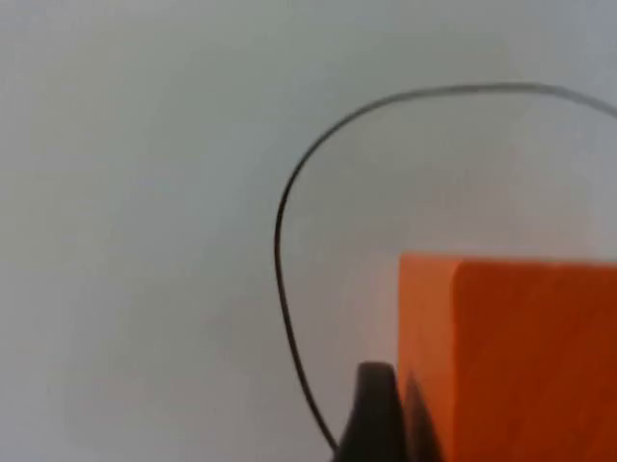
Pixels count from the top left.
[request] Estimate the distance between the camera and the point at x=443, y=120. Measure in m. Round it.
[reply] 0.15 m
[request] Work out how far the point at x=236, y=104 is from the camera's viewpoint. Measure in m. Round it.
[reply] 0.15 m
[request] Depth to the point at x=513, y=152, please. Measure in m. Round it.
[reply] 0.15 m
[request] the depth at the point at x=441, y=172 in m? Round it.
[reply] 0.15 m
[request] If you measured straight from the point at x=441, y=172 to the point at x=513, y=152 with a ruler, what would you get in m? Round it.
[reply] 0.02 m
[request] How much distance separates the camera from the point at x=572, y=208 in m? Round it.
[reply] 0.15 m
[request] How far does the camera sit from the point at x=19, y=254 in m? Round it.
[reply] 0.15 m
[request] What depth would a depth sensor at the camera report for the point at x=34, y=353 in m? Round it.
[reply] 0.15 m
